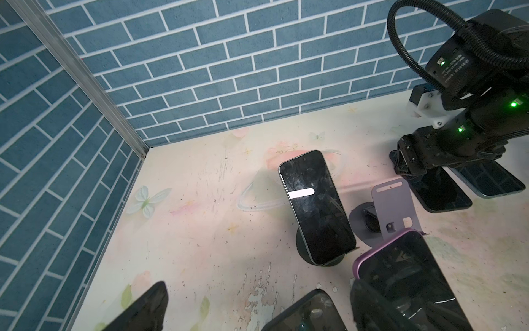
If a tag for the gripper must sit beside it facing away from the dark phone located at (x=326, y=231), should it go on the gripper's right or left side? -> left
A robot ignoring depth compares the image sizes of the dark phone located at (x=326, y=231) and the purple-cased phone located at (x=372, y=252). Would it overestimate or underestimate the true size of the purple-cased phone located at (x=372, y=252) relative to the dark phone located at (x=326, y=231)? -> overestimate
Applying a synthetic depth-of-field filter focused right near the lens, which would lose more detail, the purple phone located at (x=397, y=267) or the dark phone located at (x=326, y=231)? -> the dark phone
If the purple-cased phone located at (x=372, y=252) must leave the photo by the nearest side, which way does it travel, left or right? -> right
